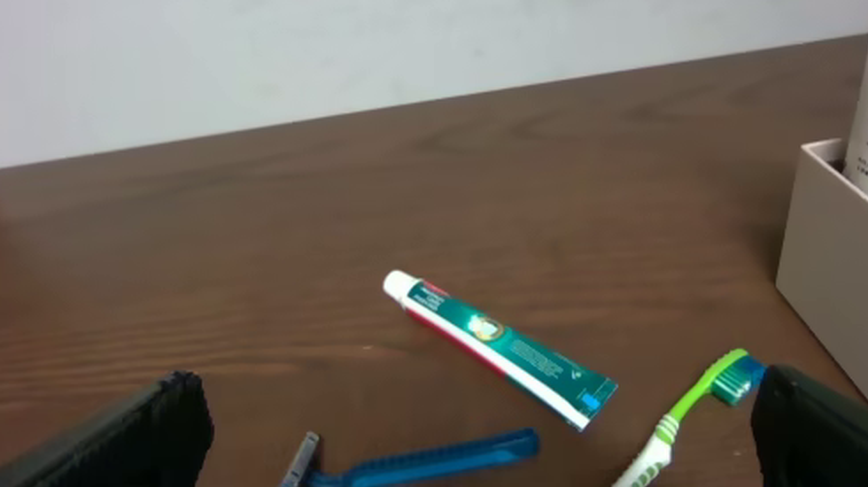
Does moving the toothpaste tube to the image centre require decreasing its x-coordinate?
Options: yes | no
yes

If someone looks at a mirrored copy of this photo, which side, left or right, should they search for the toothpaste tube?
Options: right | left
left

